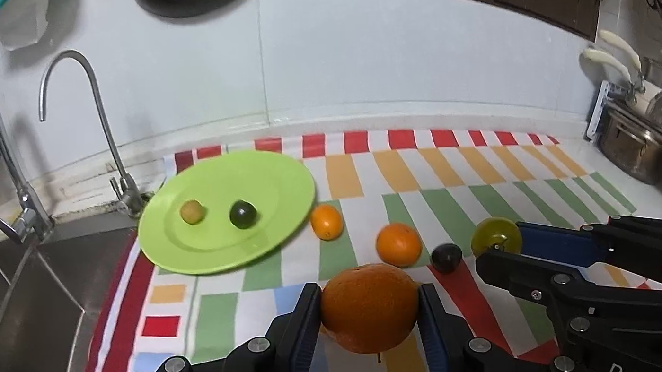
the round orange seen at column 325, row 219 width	1.2 inches
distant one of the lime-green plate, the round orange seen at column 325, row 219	The lime-green plate
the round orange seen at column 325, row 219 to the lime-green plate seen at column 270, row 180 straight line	4.7 inches
